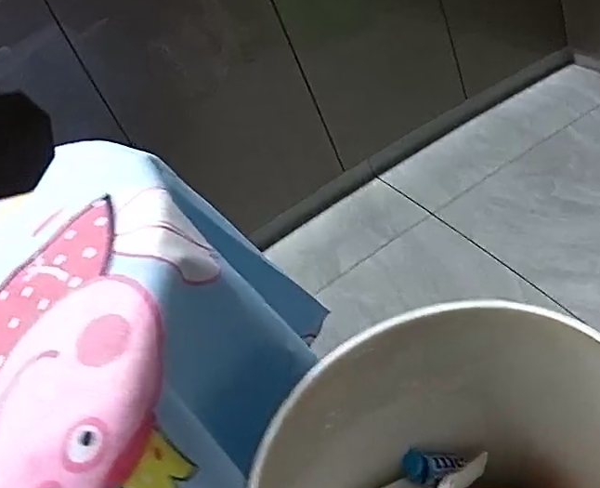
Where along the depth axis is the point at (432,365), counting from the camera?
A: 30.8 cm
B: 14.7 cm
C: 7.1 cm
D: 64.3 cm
A
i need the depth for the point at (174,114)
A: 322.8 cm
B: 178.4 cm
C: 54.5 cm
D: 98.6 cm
D
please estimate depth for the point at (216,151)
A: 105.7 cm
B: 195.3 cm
A
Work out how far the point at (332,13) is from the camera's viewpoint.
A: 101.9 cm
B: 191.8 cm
A
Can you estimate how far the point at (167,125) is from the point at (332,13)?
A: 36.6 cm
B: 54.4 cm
A
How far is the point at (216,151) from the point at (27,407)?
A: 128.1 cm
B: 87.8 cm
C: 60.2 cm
B
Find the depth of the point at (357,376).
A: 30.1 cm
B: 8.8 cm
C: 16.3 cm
A
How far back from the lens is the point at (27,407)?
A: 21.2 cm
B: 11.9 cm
A
